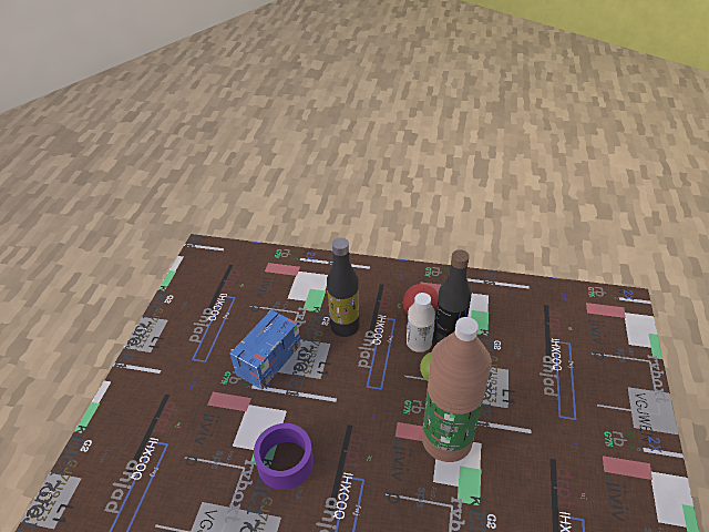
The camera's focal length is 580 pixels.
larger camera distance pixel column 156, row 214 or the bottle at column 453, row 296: pixel column 156, row 214
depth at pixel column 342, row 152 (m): 2.87
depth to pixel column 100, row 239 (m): 2.46
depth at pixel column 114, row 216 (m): 2.56
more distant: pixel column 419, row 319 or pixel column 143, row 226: pixel column 143, row 226
